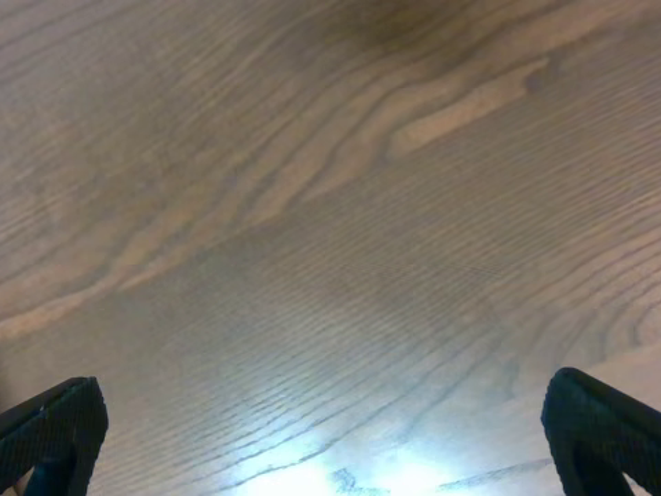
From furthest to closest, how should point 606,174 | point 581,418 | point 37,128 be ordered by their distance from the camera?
point 37,128, point 606,174, point 581,418

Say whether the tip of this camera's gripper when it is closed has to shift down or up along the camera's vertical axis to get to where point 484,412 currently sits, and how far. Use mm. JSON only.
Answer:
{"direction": "down", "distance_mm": 76}

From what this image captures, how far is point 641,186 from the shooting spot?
291mm

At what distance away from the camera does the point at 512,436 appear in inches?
11.79

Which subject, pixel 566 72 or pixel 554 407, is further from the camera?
pixel 566 72

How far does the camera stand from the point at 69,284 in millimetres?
337

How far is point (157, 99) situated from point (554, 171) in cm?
28.6

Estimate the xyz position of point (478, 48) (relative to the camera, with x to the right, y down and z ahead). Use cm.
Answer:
(10.0, -13.5, 30.3)

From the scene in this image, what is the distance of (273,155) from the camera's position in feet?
1.047

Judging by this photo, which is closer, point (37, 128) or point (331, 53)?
point (331, 53)

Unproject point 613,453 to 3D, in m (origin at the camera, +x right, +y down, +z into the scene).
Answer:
(0.048, 0.035, 0.076)

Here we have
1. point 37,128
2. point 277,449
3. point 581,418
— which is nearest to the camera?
point 581,418

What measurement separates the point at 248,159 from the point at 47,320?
20.1 cm

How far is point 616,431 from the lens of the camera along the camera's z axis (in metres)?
0.075

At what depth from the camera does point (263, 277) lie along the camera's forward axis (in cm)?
31.9

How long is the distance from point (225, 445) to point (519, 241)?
0.251m

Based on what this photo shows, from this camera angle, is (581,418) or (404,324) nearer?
(581,418)

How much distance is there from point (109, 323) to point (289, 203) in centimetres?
16.5

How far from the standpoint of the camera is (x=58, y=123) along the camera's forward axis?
0.339 metres

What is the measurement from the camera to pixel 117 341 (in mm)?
332

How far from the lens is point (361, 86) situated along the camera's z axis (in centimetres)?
31.2

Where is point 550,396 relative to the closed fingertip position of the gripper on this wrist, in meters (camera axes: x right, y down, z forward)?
(0.049, -0.003, 0.001)

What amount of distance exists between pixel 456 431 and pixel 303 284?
144 millimetres

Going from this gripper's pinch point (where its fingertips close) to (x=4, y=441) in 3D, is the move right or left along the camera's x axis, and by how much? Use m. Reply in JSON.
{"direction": "left", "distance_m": 0.047}

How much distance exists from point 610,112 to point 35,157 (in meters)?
0.417

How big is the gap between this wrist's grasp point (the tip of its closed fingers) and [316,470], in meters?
0.251

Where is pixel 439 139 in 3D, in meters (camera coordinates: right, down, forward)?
(0.074, -0.074, 0.306)
